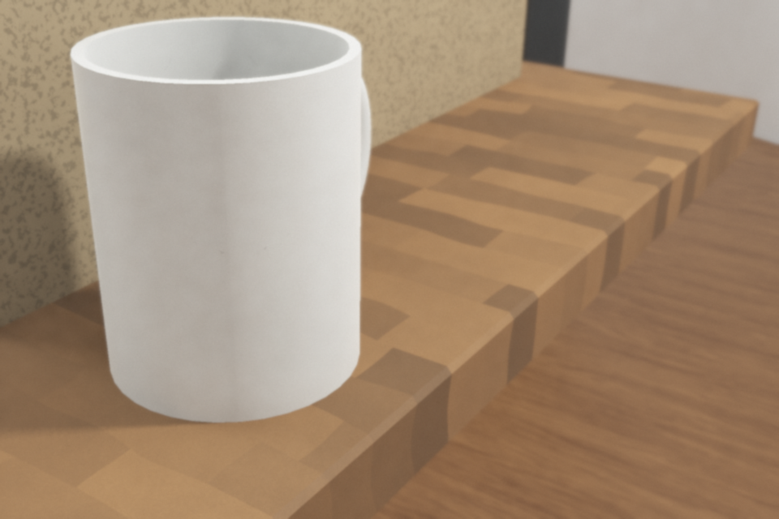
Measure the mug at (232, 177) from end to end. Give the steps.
Actual size ≈ 12.2 cm
Endpoints: (212, 17), (262, 418)
Size in pixels = √((262 − 212)² + (418 − 17)²) = 404 px
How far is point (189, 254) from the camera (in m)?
0.24
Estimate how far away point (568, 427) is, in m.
1.79
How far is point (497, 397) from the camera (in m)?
1.87
